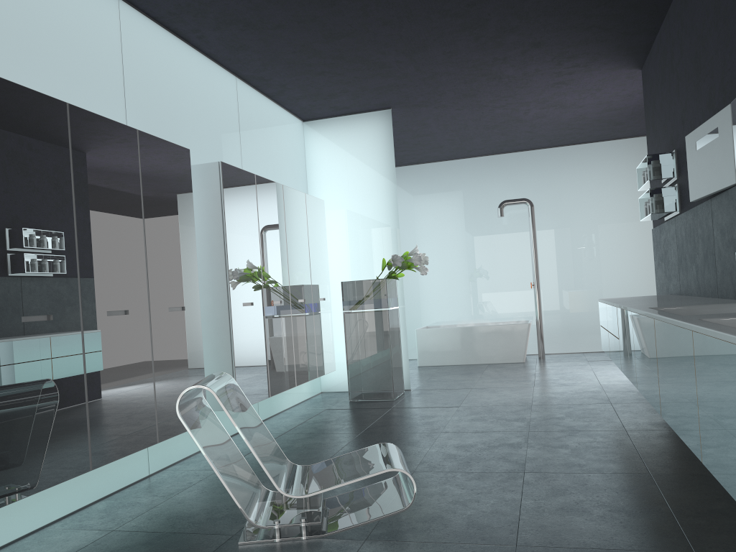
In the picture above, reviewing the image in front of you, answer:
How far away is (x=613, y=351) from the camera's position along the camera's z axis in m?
5.79

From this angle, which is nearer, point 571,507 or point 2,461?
point 2,461

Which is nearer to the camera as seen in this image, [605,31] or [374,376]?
[605,31]

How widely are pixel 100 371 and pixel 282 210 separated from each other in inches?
131

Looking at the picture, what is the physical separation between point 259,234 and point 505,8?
10.2 ft

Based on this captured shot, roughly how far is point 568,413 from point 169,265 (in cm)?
403

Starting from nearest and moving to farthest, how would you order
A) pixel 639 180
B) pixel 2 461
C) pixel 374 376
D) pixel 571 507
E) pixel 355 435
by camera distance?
1. pixel 2 461
2. pixel 571 507
3. pixel 355 435
4. pixel 639 180
5. pixel 374 376

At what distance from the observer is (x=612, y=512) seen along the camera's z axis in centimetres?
353

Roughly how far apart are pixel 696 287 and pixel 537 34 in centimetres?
291

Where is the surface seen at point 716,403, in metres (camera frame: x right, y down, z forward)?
(1.24, 0.40, 2.26)

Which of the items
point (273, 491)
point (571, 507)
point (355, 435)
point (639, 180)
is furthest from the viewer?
point (639, 180)

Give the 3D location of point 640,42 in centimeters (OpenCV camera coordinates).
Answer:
(290, -264, 678)

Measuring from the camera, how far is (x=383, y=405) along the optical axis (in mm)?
7497

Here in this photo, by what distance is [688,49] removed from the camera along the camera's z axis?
5.36 metres

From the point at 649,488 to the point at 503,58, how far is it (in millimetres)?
4872

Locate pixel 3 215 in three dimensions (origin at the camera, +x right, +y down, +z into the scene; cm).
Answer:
(-190, -38, 332)

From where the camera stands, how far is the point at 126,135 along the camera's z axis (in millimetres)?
4359

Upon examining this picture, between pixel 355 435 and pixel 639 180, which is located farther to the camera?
pixel 639 180

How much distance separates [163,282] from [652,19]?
5.22 m

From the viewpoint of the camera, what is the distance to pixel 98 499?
442 centimetres

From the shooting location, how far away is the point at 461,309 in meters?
12.1

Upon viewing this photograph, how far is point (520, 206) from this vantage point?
1182cm

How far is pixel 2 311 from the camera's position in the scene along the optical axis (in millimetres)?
3267
